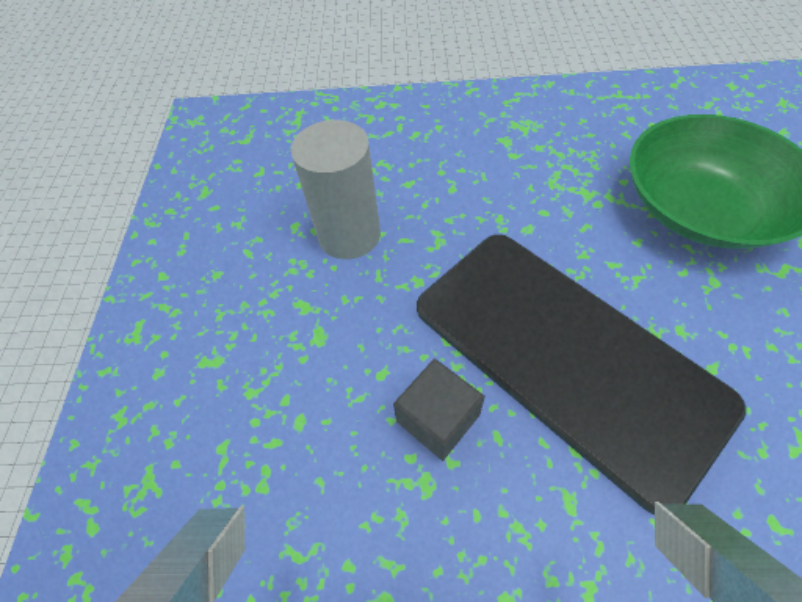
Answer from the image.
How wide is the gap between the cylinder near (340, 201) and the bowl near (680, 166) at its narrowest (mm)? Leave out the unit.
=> 153
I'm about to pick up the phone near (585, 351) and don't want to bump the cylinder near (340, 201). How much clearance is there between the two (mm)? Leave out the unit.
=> 49
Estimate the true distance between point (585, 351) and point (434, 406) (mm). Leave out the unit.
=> 90
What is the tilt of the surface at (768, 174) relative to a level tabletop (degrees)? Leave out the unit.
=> 48
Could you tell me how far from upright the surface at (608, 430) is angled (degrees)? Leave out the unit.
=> 90
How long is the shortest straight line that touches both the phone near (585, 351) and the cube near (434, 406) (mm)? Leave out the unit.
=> 19
